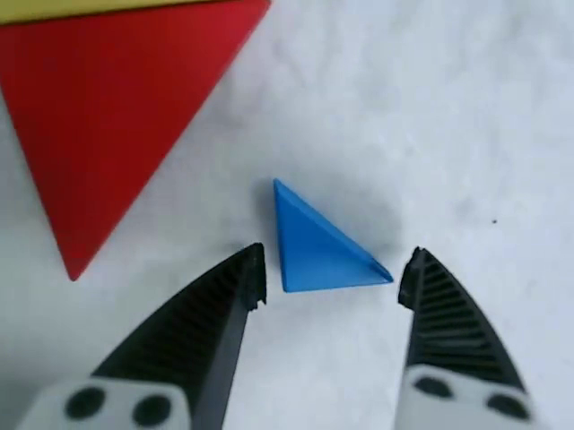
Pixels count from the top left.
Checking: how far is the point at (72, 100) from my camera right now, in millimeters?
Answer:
It's about 124 millimeters away.
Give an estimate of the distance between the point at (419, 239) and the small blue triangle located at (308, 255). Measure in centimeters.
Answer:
Looks like 4.1 centimeters.
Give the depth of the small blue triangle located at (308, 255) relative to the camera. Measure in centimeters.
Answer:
I'd say 13.0 centimeters.
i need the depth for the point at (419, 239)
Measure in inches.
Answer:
About 5.6 inches.
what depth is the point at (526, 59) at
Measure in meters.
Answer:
Around 0.124 meters.
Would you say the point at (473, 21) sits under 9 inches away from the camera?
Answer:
Yes
